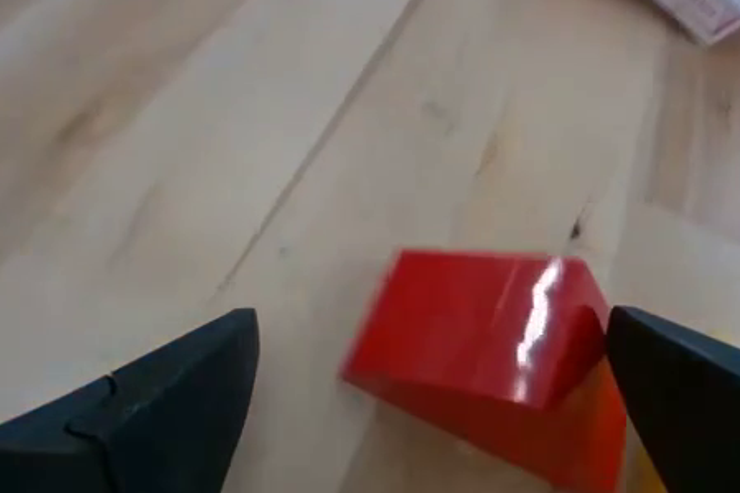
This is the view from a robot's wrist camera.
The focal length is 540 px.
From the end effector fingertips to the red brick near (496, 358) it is 1.4 centimeters.
